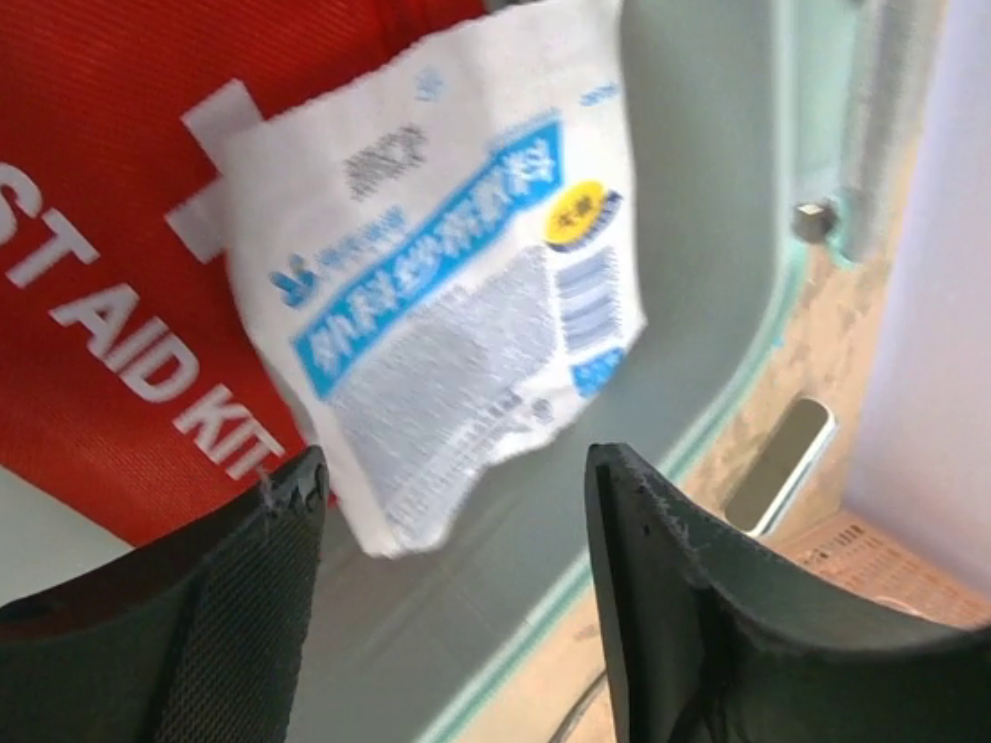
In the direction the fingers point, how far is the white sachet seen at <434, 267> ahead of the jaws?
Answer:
0.033 metres.
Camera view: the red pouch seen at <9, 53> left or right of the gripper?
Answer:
Left.
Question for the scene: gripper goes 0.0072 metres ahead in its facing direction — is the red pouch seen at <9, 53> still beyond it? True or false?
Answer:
True.
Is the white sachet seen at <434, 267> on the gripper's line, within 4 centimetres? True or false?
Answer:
True.
